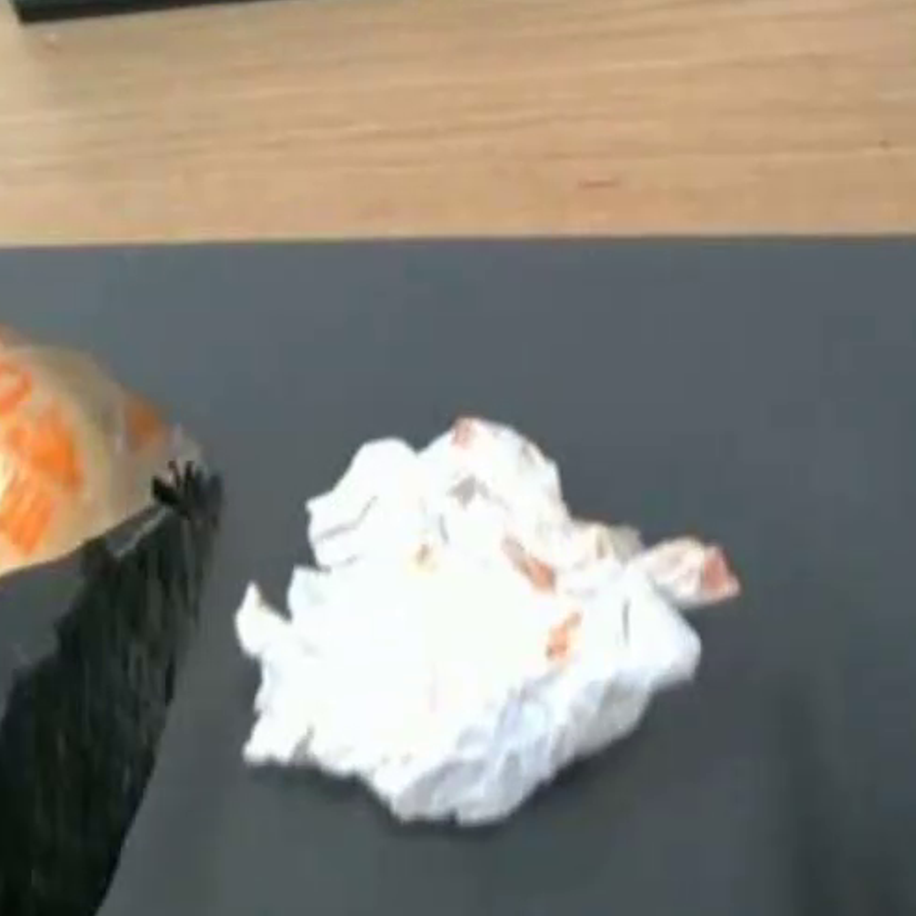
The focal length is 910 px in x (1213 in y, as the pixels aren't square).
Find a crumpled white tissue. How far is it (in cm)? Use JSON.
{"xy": [478, 619], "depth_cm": 15.5}
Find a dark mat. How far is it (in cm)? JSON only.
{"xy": [781, 372], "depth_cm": 21.2}
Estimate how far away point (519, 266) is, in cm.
24.7
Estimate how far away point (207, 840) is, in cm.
16.7
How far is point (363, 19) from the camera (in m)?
0.35
